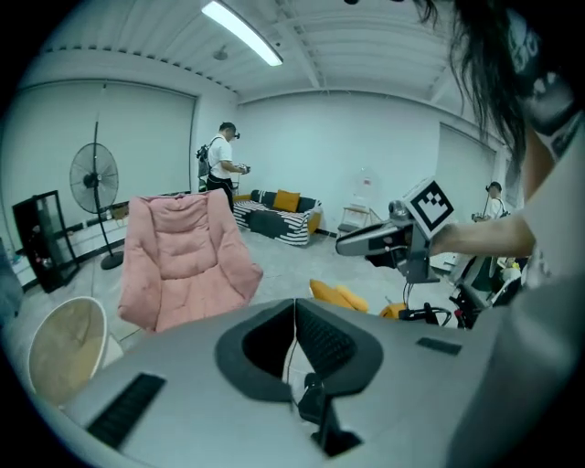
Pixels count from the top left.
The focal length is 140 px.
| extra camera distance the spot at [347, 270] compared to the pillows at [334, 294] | 88 cm |
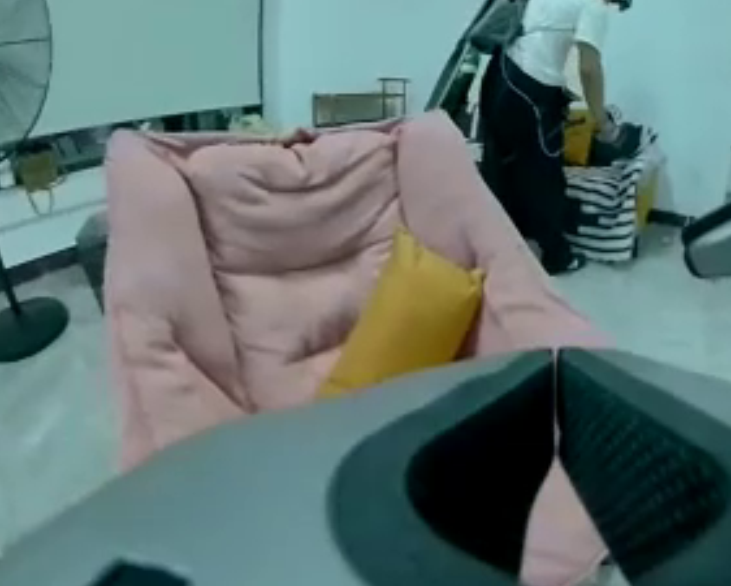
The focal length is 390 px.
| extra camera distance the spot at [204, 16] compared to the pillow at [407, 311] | 154 cm |
